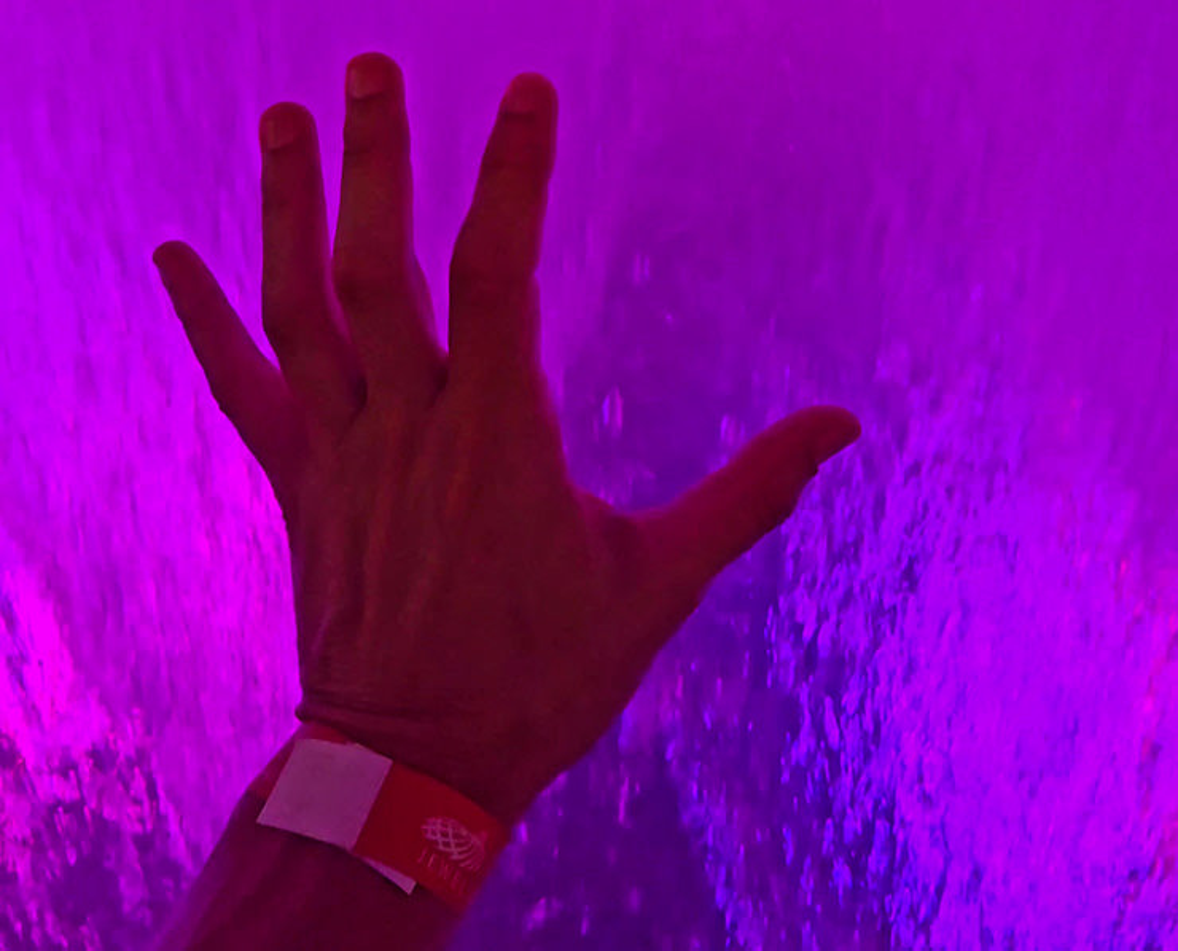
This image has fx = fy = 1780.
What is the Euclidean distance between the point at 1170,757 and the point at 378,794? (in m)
Best guess: 0.221 m.
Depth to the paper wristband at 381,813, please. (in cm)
43.4 cm.
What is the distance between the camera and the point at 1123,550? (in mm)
The point at 1123,550 sits about 492 mm away.
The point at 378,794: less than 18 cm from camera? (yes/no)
no
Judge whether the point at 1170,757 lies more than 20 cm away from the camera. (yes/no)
yes
